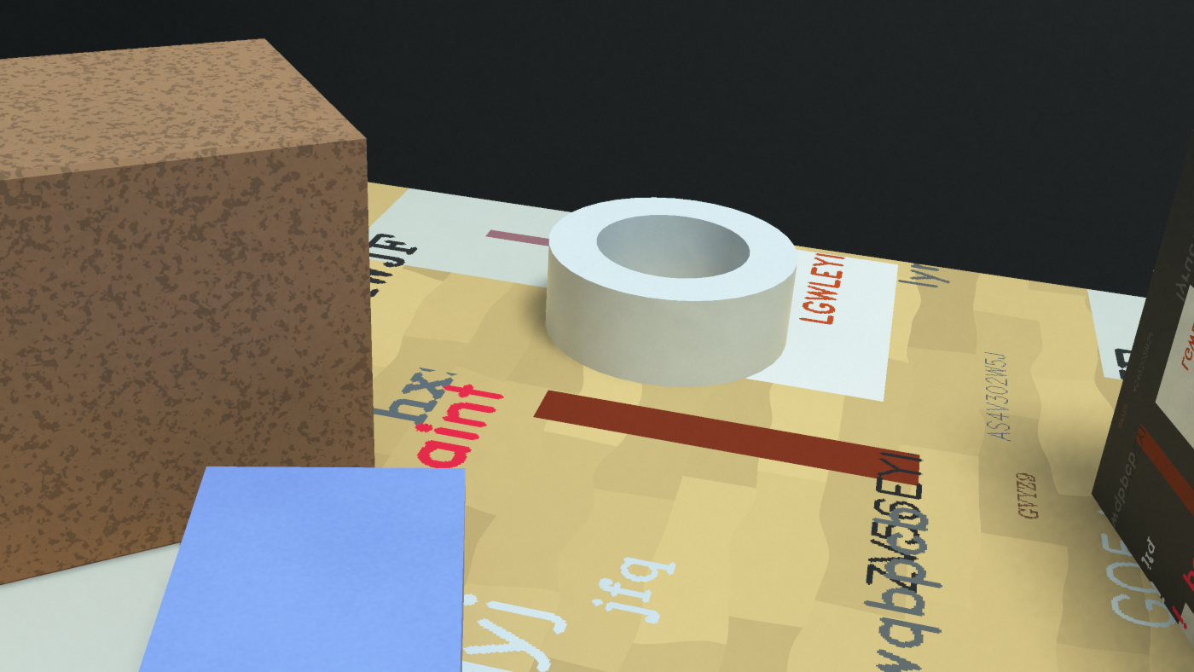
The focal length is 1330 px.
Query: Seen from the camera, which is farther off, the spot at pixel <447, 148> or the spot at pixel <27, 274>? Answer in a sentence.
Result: The spot at pixel <447, 148> is deeper.
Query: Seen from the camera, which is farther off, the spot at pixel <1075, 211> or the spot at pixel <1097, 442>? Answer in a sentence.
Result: The spot at pixel <1075, 211> is deeper.
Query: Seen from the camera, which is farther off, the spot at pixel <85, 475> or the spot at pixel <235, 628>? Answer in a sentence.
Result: The spot at pixel <85, 475> is deeper.
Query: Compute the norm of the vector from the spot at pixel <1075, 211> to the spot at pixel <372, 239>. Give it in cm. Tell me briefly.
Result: 31.9 cm
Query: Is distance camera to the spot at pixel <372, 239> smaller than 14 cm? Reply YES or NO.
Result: NO.
